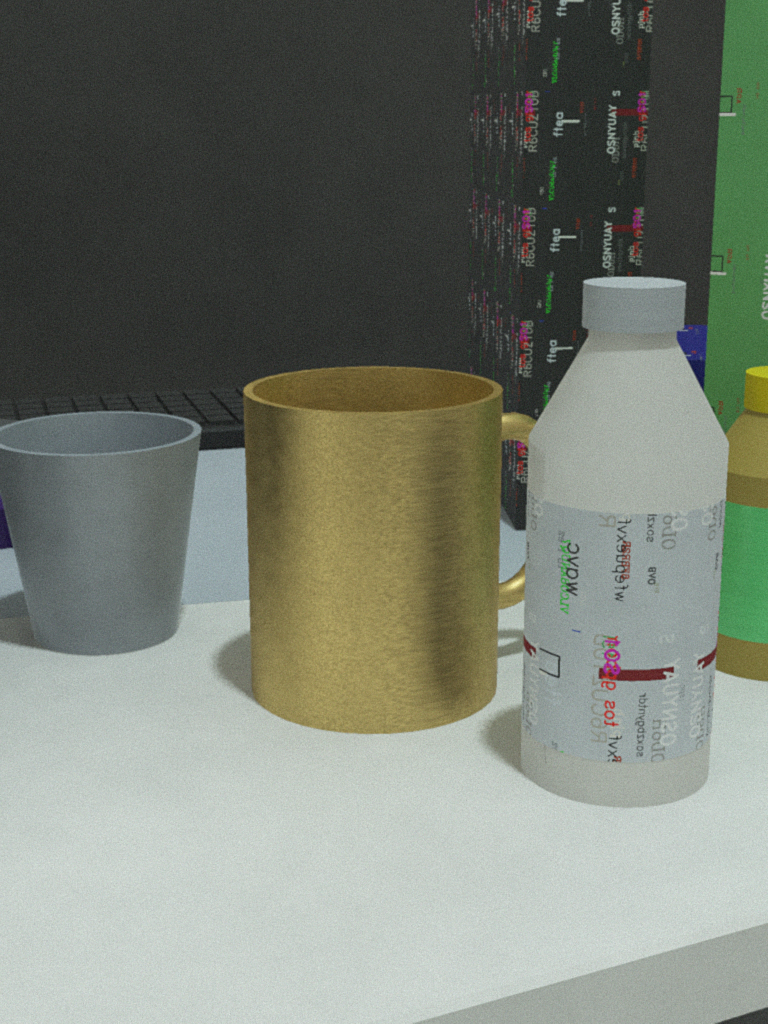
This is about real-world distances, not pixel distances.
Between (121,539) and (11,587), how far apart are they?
122mm

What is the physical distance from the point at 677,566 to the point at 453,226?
100.0cm

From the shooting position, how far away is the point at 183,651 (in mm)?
574

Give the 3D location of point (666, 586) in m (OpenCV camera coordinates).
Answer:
(0.083, 0.022, 0.426)

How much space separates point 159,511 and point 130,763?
0.383 ft

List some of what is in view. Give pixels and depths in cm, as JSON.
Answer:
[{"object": "cup", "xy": [100, 525], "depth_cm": 54.7}]

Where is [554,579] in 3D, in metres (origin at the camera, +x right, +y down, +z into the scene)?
(0.051, 0.020, 0.436)

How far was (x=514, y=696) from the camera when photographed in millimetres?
529

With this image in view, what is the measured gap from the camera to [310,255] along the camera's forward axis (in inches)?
52.35

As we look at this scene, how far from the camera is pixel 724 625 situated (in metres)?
0.546

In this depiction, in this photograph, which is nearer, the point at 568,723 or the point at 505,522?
the point at 568,723

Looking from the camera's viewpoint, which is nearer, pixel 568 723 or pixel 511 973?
pixel 511 973

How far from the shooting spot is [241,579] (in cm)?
66.1

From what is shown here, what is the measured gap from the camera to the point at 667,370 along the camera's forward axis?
0.423 metres

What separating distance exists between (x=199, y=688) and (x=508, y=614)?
0.477 feet

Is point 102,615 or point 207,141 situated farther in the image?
point 207,141

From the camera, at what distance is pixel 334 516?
0.478 metres

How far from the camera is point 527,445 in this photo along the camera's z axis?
1.789ft
